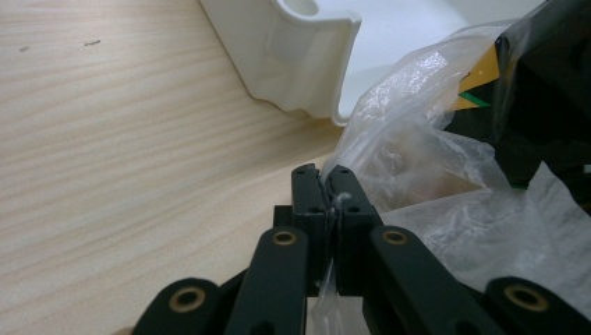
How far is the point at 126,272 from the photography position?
5.09 inches

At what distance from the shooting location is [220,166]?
166mm

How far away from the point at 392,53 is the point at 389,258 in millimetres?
236

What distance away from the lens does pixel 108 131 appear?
0.517 feet

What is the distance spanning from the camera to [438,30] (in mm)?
298

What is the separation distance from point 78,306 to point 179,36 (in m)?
0.166

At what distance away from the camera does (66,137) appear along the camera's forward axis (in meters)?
0.150

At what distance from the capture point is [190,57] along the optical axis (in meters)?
0.197

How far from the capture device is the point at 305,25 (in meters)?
0.126

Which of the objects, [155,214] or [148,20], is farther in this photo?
[148,20]

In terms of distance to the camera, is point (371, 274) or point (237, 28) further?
point (237, 28)

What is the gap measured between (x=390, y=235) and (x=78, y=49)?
0.202 m

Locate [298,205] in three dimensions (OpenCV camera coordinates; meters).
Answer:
(0.001, 0.011, 0.084)

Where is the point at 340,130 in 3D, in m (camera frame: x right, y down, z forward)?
(0.031, -0.024, 0.203)

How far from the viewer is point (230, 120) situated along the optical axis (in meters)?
0.182

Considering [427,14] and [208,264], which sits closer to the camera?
[208,264]

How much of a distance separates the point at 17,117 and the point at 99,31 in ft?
0.241
